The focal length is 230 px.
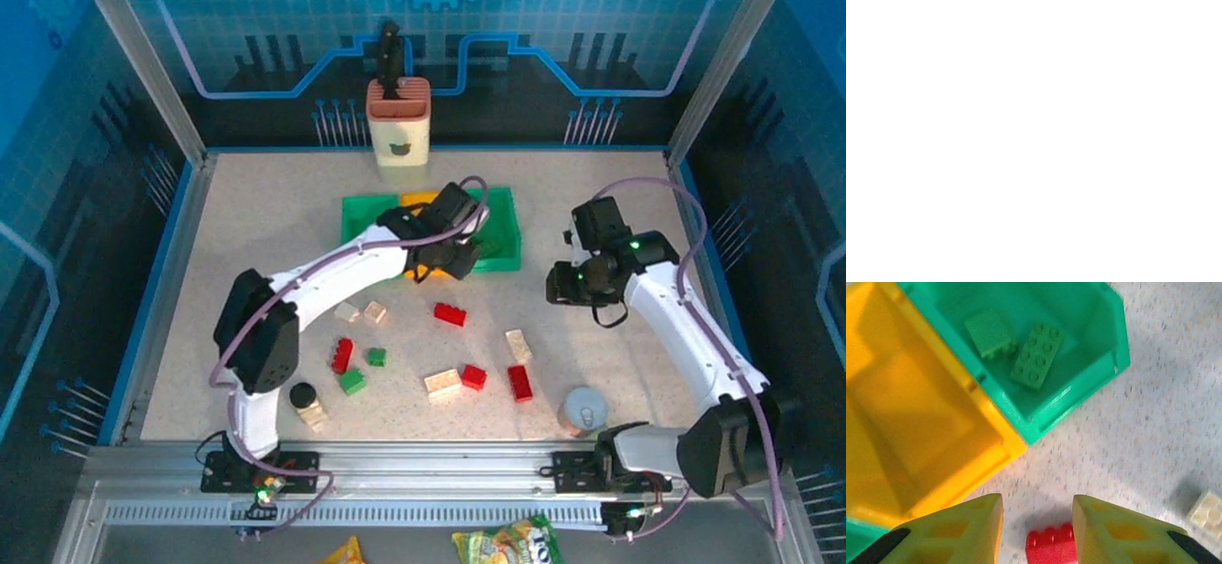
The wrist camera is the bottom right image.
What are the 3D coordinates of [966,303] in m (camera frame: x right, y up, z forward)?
(-0.073, 0.130, 0.247)

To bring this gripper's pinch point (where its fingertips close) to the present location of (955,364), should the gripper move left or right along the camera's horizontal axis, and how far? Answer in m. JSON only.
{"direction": "left", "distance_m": 0.057}

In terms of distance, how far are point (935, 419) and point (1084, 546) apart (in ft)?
0.67

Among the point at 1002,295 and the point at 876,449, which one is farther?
the point at 1002,295

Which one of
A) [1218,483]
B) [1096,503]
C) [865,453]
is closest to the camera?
[1096,503]

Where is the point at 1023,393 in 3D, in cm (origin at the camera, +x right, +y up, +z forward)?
(-1.0, 3.0, 23.3)

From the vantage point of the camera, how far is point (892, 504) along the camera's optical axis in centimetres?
17.6

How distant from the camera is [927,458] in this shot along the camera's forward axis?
0.744 ft

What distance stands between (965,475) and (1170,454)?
0.652 feet

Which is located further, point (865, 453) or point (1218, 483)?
point (1218, 483)

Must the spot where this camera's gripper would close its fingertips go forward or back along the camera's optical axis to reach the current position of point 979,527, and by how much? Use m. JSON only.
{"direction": "back", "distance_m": 0.029}

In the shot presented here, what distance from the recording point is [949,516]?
0.07 m

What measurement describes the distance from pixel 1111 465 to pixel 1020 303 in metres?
0.20

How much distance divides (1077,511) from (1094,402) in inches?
6.66

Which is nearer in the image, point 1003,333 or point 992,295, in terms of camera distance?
point 1003,333

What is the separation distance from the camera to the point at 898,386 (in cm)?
23.7

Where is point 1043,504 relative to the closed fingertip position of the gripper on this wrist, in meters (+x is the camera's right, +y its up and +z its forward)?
(0.008, -0.047, 0.131)

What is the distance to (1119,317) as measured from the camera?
6.90 inches

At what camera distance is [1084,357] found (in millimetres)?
240

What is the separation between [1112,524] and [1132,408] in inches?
7.46

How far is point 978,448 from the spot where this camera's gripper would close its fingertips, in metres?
0.11

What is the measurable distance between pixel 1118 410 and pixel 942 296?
0.697 ft

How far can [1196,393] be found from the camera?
0.24 meters

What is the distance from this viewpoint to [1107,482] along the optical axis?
22.6 cm

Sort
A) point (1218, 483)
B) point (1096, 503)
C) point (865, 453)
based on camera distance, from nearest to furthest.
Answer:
point (1096, 503)
point (865, 453)
point (1218, 483)

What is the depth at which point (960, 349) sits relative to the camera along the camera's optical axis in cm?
16.2

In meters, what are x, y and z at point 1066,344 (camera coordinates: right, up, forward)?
(0.035, 0.084, 0.242)
